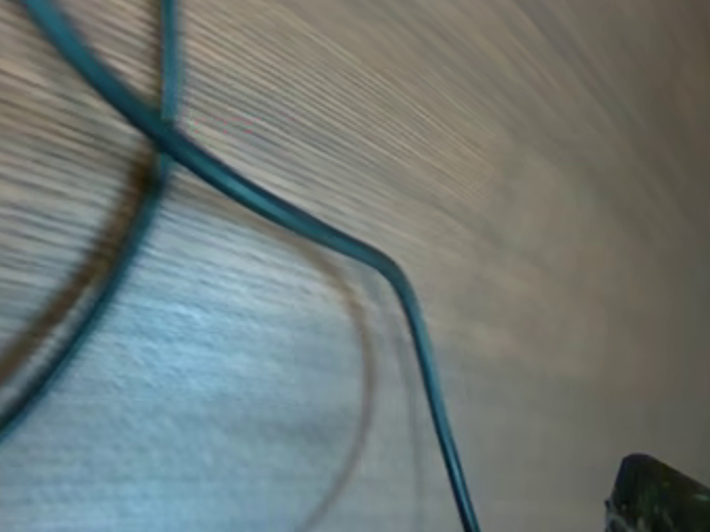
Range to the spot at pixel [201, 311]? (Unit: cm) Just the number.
18.9
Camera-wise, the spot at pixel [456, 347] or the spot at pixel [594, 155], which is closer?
spot at pixel [456, 347]
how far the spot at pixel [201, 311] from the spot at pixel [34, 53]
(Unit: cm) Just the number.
8.1
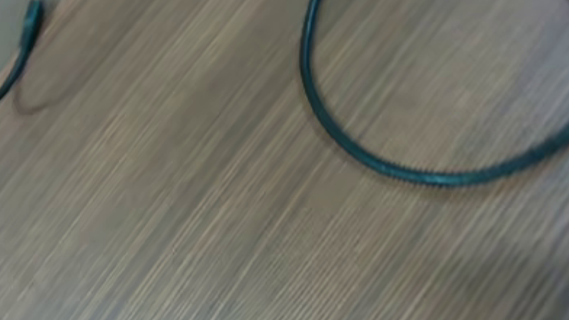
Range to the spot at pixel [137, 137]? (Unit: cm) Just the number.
27.4
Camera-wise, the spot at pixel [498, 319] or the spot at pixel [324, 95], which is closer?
spot at pixel [498, 319]
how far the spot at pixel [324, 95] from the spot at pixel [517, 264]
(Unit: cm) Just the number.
11.7
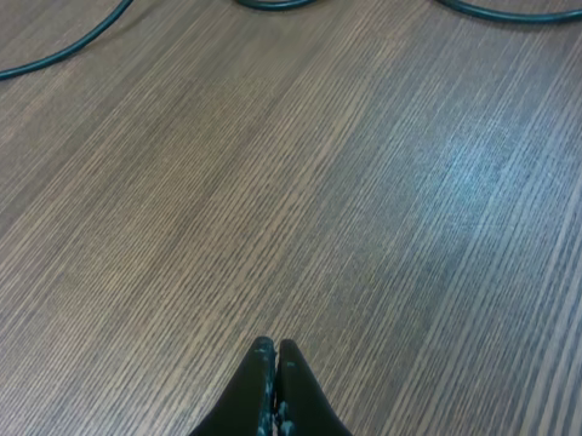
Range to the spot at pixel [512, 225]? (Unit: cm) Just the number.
20.1
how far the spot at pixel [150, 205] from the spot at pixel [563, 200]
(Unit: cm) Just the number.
22.2
